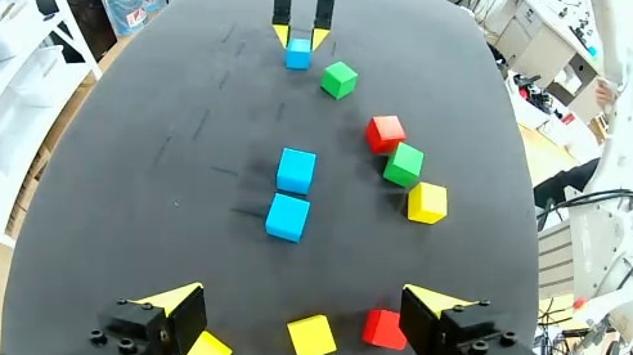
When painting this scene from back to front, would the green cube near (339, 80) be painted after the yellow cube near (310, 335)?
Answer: No.
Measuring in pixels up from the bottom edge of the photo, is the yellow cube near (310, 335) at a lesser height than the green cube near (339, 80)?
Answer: Yes.
